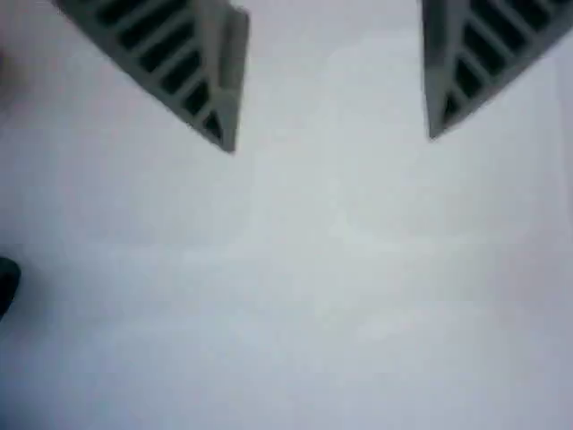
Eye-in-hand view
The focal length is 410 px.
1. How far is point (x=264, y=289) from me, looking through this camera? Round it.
21 cm.
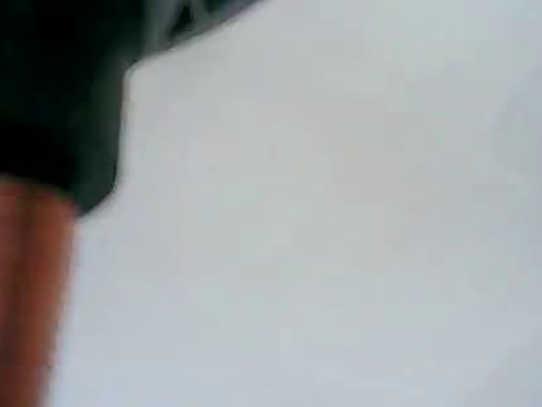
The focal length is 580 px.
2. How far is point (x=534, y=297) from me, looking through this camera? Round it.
21 cm.
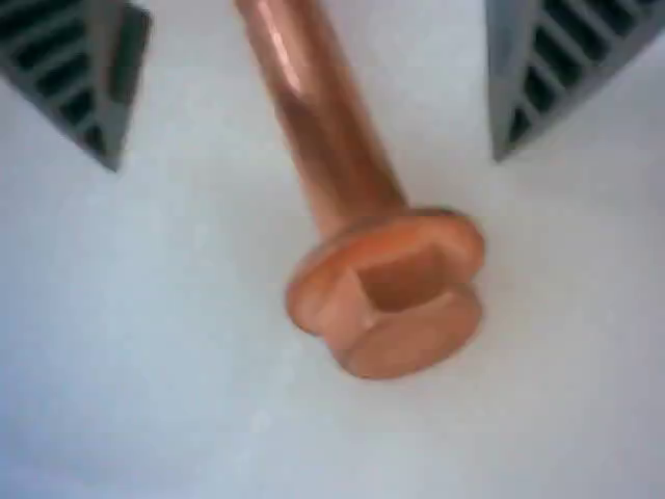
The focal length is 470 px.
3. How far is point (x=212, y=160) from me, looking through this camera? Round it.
9 cm.
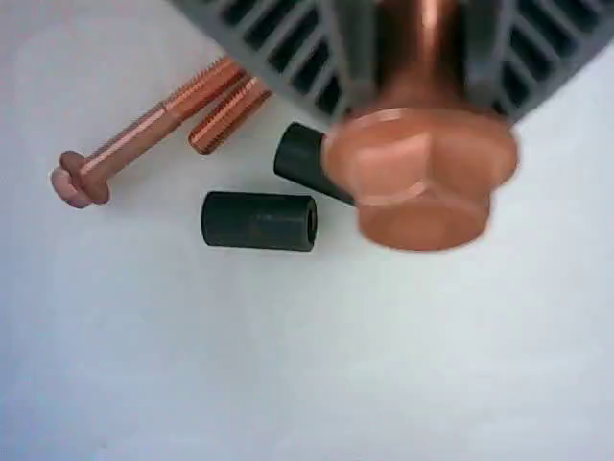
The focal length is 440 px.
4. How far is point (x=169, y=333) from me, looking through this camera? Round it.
27 cm.
